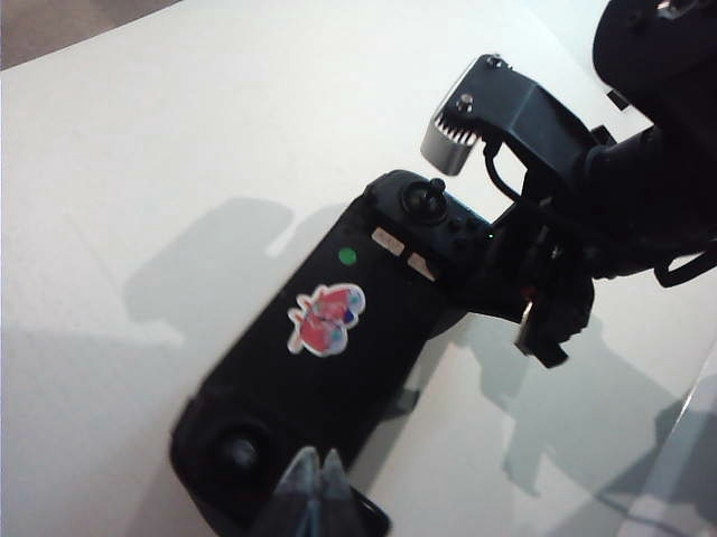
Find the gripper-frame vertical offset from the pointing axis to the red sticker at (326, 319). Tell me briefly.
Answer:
It's 72 millimetres down in the gripper's frame.
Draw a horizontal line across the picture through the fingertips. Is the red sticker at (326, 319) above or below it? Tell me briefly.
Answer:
In the picture, the red sticker at (326, 319) is above the fingertips.
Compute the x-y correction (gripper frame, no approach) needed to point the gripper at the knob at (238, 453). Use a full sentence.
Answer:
The gripper should go 46 millimetres to the left and 93 millimetres down.
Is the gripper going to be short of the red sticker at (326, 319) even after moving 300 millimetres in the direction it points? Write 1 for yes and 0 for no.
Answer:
0
